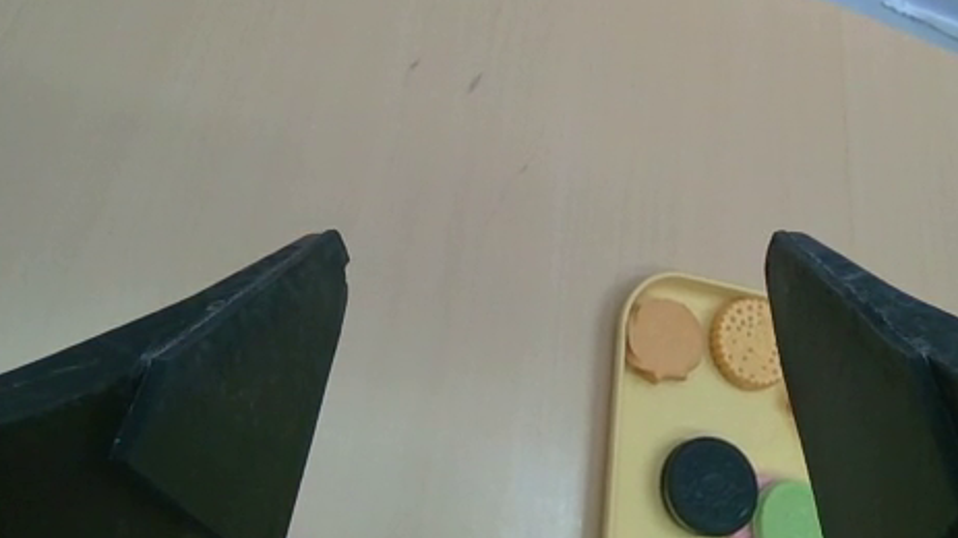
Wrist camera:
Prompt: How far into the scene is the cookies, counting from the camera (cm)? Return JSON.
Response: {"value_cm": 38.7}

Prompt: How far into the scene is the yellow tray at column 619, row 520, counting from the camera (cm)? Return JSON.
Response: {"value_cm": 37.7}

Prompt: Tell me the sideways offset of the cookies relative to the end effector. (in cm) Return JSON. Positive means left.
Response: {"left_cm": -6.5}

